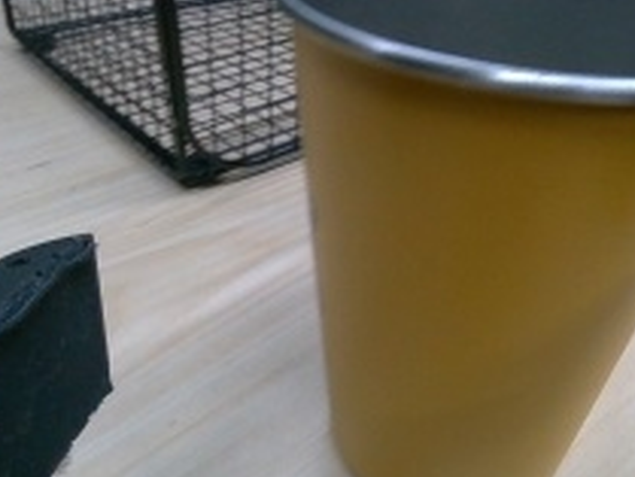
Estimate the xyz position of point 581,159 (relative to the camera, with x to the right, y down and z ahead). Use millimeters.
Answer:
(38, -11, 91)

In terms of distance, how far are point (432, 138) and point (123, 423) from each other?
0.120 m

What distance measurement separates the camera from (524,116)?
8.9 cm

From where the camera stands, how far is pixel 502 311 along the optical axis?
4.34 inches

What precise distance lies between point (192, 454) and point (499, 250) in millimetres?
101

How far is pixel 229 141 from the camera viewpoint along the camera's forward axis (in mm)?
297

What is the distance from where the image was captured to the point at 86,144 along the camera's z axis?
296mm

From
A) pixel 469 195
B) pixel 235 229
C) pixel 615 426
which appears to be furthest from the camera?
pixel 235 229

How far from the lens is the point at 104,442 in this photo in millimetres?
169

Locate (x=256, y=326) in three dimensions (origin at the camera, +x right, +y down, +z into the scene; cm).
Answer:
(-1.8, 2.7, 20.4)

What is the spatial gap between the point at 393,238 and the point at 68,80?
275 mm

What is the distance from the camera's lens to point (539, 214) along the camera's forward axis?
98 millimetres

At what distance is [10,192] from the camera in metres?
0.263

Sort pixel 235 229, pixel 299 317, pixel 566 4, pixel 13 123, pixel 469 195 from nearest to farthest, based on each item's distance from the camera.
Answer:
1. pixel 469 195
2. pixel 566 4
3. pixel 299 317
4. pixel 235 229
5. pixel 13 123

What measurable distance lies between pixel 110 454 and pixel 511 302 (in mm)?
110

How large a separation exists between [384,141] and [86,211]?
0.595ft

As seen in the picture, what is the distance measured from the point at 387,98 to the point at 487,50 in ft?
0.231

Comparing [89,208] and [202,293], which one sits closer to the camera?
[202,293]

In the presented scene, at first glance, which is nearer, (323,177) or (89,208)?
(323,177)

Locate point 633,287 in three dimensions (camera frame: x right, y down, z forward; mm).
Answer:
(55, 8, 112)

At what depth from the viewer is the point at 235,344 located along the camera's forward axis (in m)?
0.197

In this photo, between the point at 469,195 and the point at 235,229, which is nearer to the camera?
the point at 469,195

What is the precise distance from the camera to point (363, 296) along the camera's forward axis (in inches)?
4.88
